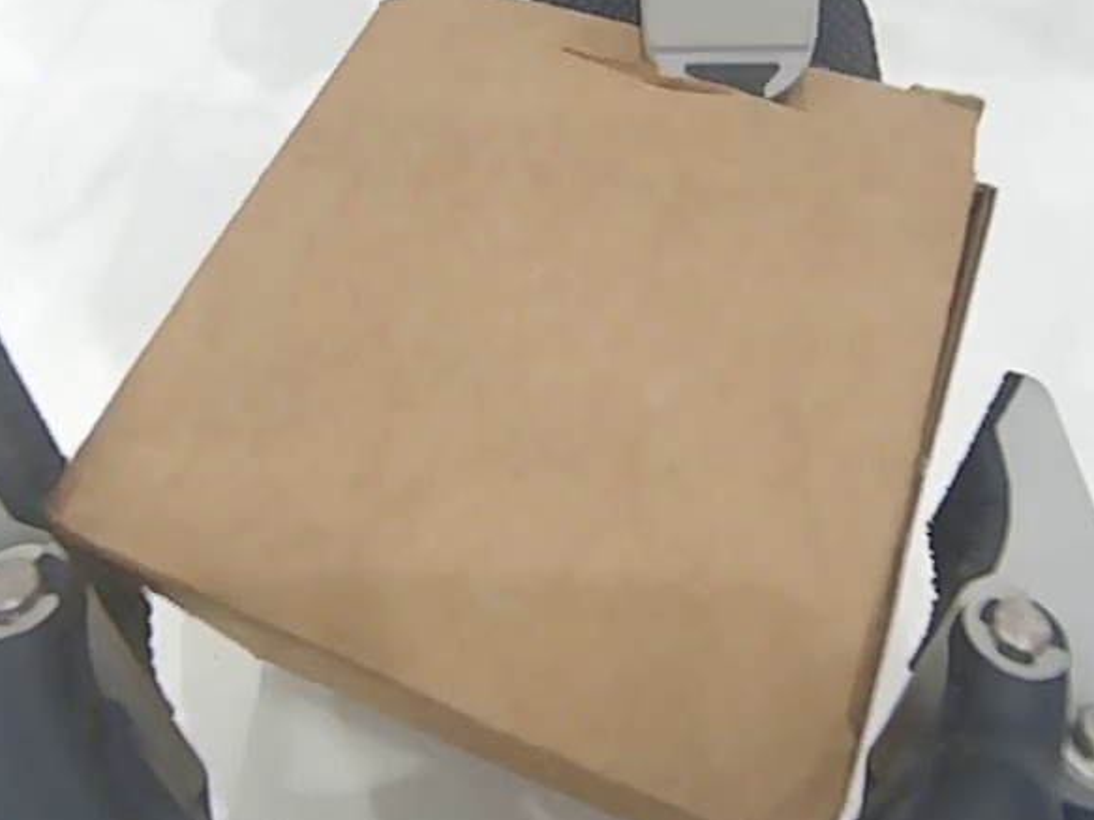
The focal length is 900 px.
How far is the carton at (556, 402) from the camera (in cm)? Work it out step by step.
True size ≈ 8.4 cm
Opposite edges: (174, 308), (919, 491)
Size in pixels = √((919 - 174)² + (491 - 308)²) = 767 px
Depth = focal length × true size / size in pixels = 900 × 8.4 / 767 = 9.9 cm
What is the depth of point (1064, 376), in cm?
19.3
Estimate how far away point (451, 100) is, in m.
0.116
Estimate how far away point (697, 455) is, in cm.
9.6
